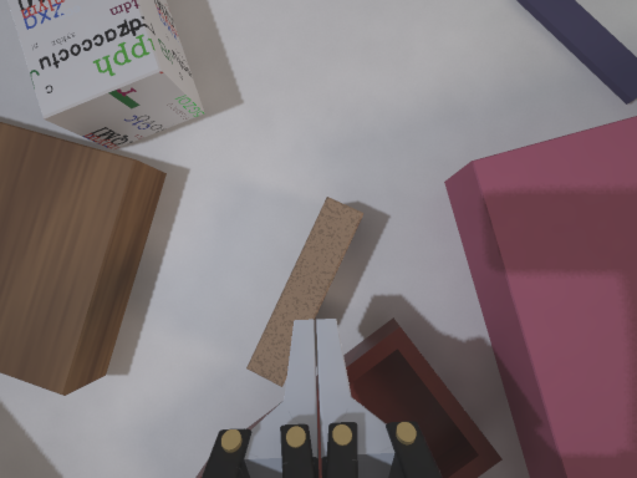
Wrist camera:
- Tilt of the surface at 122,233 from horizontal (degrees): 90
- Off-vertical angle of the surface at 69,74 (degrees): 90
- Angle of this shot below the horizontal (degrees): 84
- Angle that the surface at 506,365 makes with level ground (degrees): 90
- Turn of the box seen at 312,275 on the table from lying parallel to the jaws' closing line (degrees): 63
